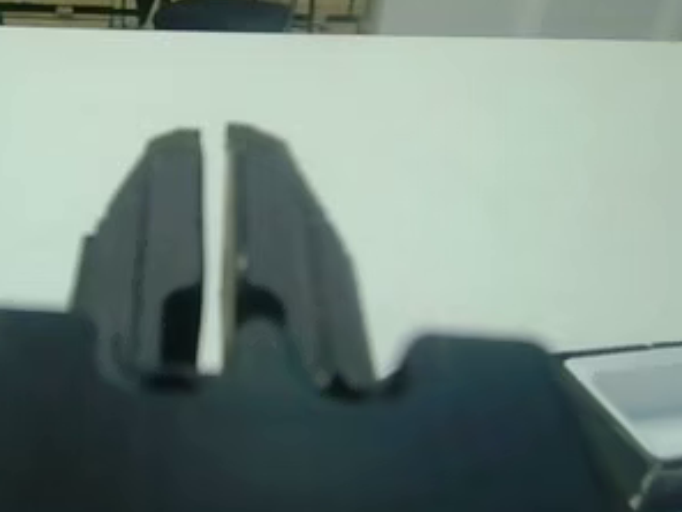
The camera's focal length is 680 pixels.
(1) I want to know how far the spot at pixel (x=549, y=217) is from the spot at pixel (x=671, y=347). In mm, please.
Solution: 138
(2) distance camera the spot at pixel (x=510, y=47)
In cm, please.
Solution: 74.4
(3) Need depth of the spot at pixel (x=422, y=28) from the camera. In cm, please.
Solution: 273.6
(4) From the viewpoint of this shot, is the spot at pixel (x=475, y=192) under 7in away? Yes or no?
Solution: No.
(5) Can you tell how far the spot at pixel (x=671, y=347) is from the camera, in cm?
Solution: 25.6
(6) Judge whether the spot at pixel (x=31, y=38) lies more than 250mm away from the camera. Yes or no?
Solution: Yes.
